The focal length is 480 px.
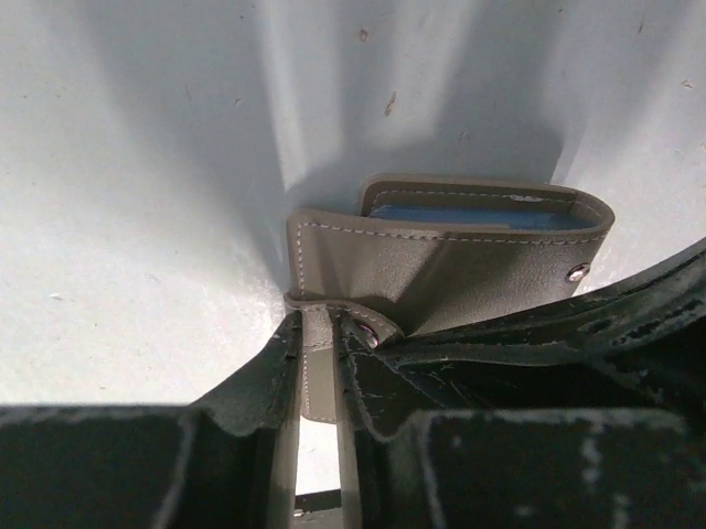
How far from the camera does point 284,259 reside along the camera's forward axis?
0.139 m

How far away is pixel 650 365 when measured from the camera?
77mm

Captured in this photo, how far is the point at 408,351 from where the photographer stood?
13.8 cm

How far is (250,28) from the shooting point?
9.4 centimetres

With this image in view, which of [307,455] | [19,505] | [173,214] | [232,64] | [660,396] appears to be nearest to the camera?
[19,505]

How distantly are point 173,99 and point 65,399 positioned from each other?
12.9cm

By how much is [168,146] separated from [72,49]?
0.027 meters

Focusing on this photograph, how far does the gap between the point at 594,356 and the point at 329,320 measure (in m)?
0.080

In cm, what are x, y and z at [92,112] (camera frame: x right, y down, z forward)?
(-5.7, -3.3, 10.0)

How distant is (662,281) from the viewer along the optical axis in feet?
0.313

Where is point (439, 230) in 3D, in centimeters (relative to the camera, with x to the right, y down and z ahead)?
(2.2, -0.9, 12.5)

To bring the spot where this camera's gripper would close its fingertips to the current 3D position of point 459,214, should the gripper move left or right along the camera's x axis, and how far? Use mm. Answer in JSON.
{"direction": "right", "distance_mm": 39}

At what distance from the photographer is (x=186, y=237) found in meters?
0.128

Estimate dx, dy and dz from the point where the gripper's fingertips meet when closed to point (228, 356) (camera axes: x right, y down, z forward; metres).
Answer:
(-0.034, 0.014, 0.018)

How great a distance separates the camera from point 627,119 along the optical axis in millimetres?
125

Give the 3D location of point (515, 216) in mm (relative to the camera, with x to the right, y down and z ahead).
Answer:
(44, -13, 132)

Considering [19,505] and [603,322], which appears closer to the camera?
[19,505]

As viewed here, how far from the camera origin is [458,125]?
11.8 cm

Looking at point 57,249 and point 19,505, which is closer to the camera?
point 19,505

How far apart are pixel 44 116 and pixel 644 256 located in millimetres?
180

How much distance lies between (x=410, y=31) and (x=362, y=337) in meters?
0.072

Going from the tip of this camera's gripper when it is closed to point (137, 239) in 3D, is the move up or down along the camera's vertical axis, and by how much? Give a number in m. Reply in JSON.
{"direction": "up", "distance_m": 0.026}

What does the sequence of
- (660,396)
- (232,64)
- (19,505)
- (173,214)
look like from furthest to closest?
(173,214)
(232,64)
(660,396)
(19,505)

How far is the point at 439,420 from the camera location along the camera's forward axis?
34mm

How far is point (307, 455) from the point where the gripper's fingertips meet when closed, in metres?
0.109

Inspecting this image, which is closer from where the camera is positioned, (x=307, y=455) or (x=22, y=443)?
(x=22, y=443)

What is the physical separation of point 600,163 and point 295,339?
96 millimetres
